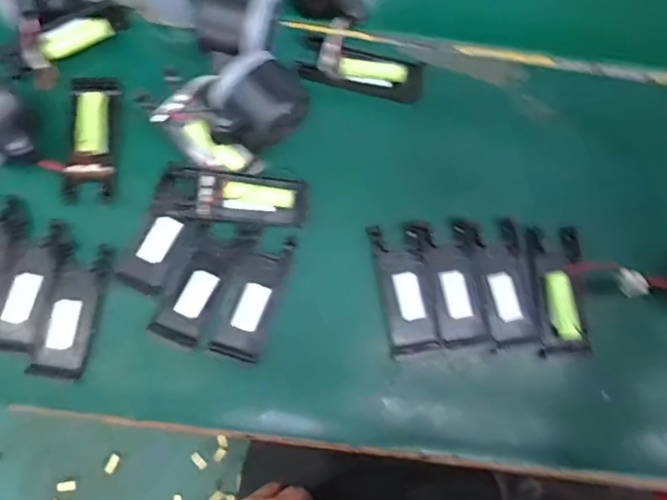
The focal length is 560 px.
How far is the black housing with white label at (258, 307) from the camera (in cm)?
42.7
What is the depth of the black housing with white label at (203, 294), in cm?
42.7
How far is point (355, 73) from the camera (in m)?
0.459
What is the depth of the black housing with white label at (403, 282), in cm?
43.5
